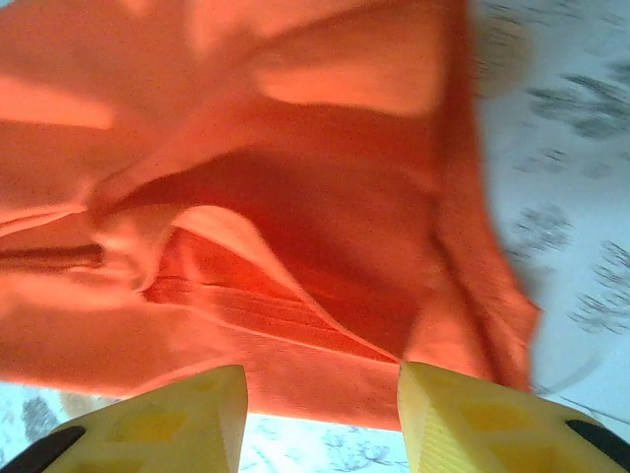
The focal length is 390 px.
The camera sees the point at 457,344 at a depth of 15.3 centimeters.
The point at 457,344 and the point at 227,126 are 12.7 centimeters apart.
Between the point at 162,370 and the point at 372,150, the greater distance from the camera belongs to the point at 162,370.
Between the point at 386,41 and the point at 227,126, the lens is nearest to the point at 386,41.
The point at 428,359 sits 15.9 centimeters from the camera.
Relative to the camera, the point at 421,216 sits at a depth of 14.4 centimeters.
